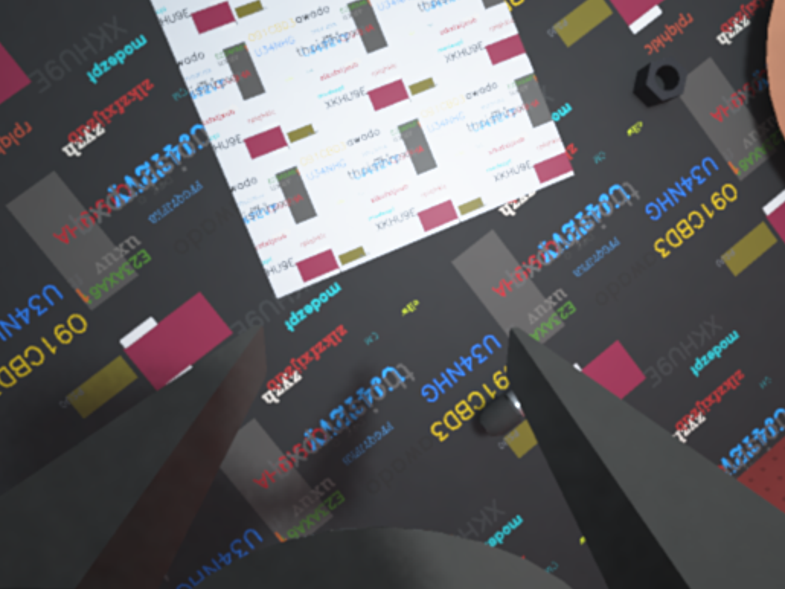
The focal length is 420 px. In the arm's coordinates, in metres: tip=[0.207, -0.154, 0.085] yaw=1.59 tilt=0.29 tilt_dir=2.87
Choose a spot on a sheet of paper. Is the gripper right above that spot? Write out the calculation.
Sheet of paper: pixel (343, 64)
Going straight down, the gripper lands at: (369, 305)
Gap right in the image ≈ -0.017 m
Gap up in the image ≈ 0.153 m
Image right, in the arm's axes = (cos(yaw), sin(yaw)) = (cos(1.59), sin(1.59)) = (-0.019, 1.000)
Image up, in the arm's axes = (-sin(yaw), cos(yaw)) = (-1.000, -0.019)
Move = gap right · image right + gap up · image up = -0.017 · (-0.019, 1.000) + 0.153 · (-1.000, -0.019) = (-0.153, -0.020) m
Target = tip + move = (0.207, -0.154) + (-0.153, -0.020) = (0.054, -0.174) m
Distance to move = √((-0.153)² + (-0.020)²) = 0.154 m
Lined up (within 0.02 m)? 0.154 ≥ 0.02, so no
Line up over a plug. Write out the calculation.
Plug: pixel (500, 414)
Going straight down, the gripper lands at: (369, 305)
Gap right in the image ≈ 0.080 m
Gap up in the image ≈ -0.065 m
Image right, in the arm's axes = (cos(yaw), sin(yaw)) = (cos(1.59), sin(1.59)) = (-0.019, 1.000)
Image up, in the arm's axes = (-sin(yaw), cos(yaw)) = (-1.000, -0.019)
Move = gap right · image right + gap up · image up = 0.080 · (-0.019, 1.000) + (-0.065) · (-1.000, -0.019) = (0.063, 0.081) m
Target = tip + move = (0.207, -0.154) + (0.063, 0.081) = (0.270, -0.073) m
Distance to move = √(0.063² + 0.081²) = 0.103 m
Lined up before the move (within 0.02 m)? 0.103 ≥ 0.02, so no
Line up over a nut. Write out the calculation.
Nut: pixel (666, 75)
Going straight down, the gripper lands at: (369, 305)
Gap right in the image ≈ 0.196 m
Gap up in the image ≈ 0.152 m
Image right, in the arm's axes = (cos(yaw), sin(yaw)) = (cos(1.59), sin(1.59)) = (-0.019, 1.000)
Image up, in the arm's axes = (-sin(yaw), cos(yaw)) = (-1.000, -0.019)
Move = gap right · image right + gap up · image up = 0.196 · (-0.019, 1.000) + 0.152 · (-1.000, -0.019) = (-0.156, 0.193) m
Target = tip + move = (0.207, -0.154) + (-0.156, 0.193) = (0.051, 0.039) m
Distance to move = √((-0.156)² + 0.193²) = 0.248 m
Lined up before the move (within 0.02 m)? 0.248 ≥ 0.02, so no
